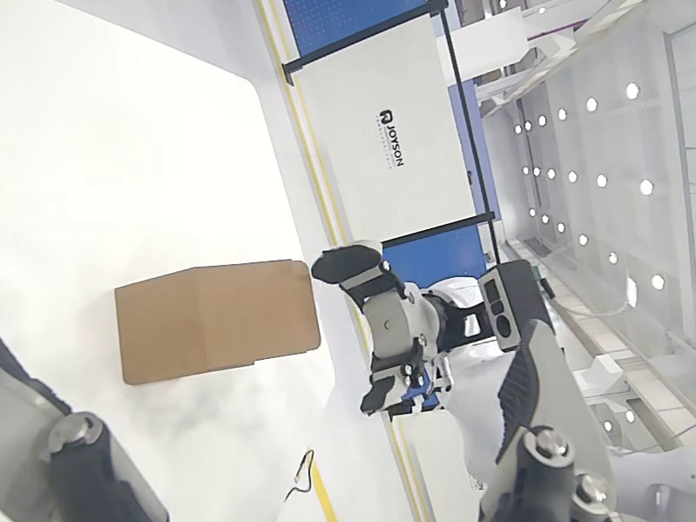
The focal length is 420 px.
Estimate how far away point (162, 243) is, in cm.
41.7
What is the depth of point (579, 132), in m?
6.127
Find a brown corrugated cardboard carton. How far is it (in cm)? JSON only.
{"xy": [206, 319], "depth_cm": 32.0}
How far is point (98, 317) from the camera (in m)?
0.324
